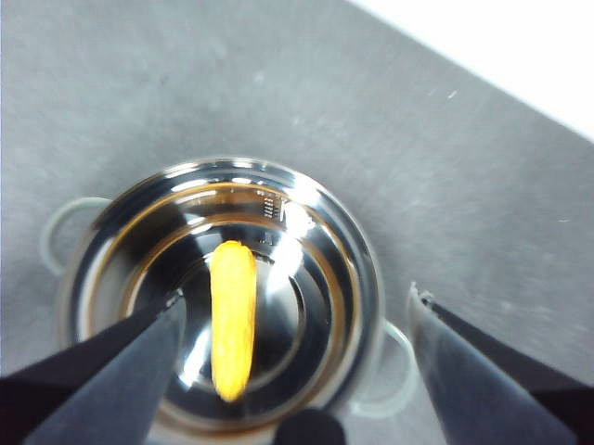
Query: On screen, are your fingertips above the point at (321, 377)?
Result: yes
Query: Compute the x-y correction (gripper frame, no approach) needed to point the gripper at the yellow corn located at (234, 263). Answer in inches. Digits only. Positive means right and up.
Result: -2.4, -3.6
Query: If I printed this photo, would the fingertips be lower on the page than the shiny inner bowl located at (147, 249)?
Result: yes
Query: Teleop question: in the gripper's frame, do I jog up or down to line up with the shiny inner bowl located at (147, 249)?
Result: down
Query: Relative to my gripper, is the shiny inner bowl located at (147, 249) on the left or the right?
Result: left
